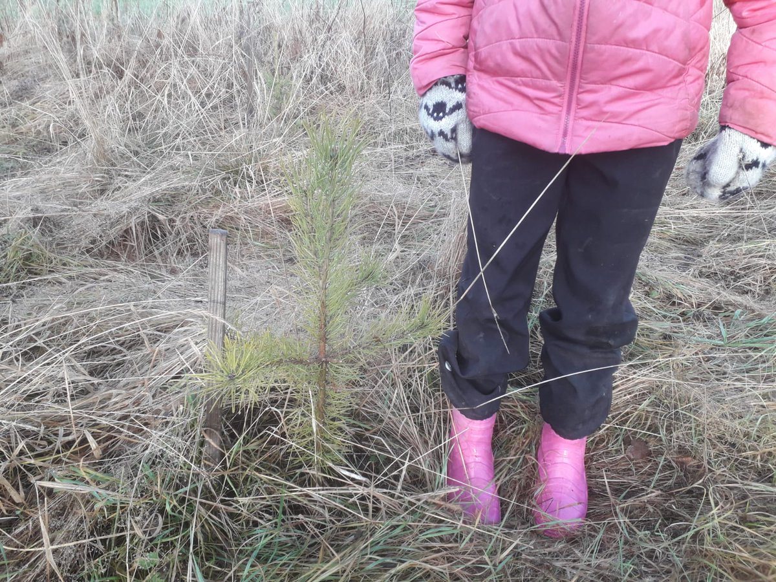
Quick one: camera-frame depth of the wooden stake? roughly 105.2 cm
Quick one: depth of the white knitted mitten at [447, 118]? roughly 103.2 cm
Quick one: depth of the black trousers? roughly 105.3 cm
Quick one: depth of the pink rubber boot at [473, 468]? roughly 121.0 cm
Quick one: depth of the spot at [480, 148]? roughly 101.6 cm
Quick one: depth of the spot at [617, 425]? roughly 131.2 cm
